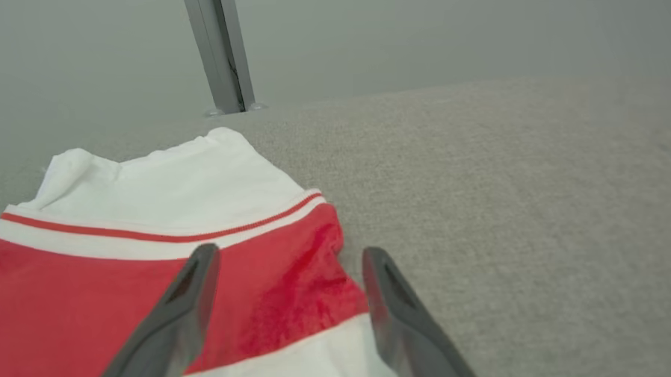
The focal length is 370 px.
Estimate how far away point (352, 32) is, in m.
0.494
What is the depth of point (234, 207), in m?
0.177
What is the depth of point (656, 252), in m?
0.133
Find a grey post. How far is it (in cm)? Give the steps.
Pixel: (214, 39)
Edge pixels: (197, 45), (241, 34)
Size in the image = sqrt((241 - 197)^2 + (45 - 34)^2) = 45 px
True size ≈ 6.5 cm
Distance = focal length * true size / size in the image = 370 * 6.5 / 45 = 53.4 cm
